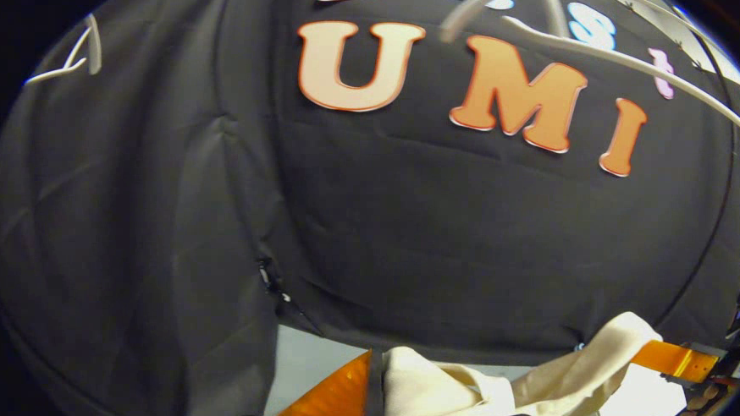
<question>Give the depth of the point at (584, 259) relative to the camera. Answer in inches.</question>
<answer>28.5 in</answer>
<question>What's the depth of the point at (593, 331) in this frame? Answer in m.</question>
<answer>0.829 m</answer>
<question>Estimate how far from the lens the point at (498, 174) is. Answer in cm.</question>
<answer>69.2 cm</answer>
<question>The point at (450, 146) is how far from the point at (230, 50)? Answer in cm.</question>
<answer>77.4 cm</answer>
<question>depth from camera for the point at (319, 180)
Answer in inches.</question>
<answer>33.4 in</answer>
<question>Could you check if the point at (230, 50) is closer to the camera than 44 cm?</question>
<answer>no</answer>
